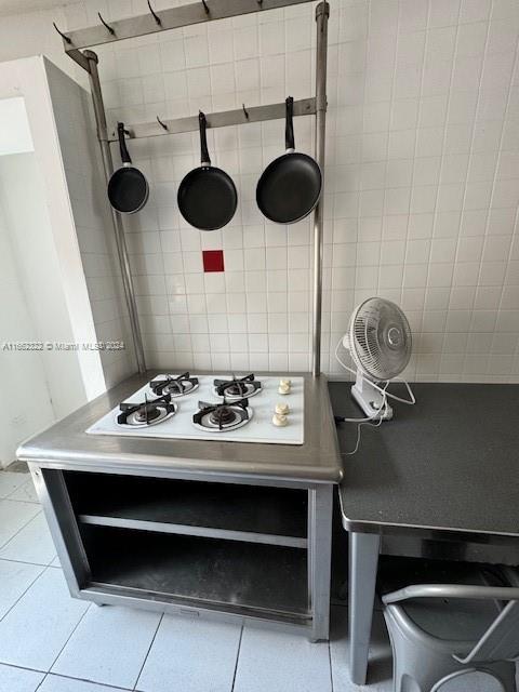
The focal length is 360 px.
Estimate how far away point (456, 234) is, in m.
1.404
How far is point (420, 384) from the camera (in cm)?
156.0
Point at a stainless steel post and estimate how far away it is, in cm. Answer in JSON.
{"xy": [114, 213], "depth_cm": 149.6}
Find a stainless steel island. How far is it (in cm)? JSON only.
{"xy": [193, 518], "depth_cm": 123.5}
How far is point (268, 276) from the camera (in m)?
1.552
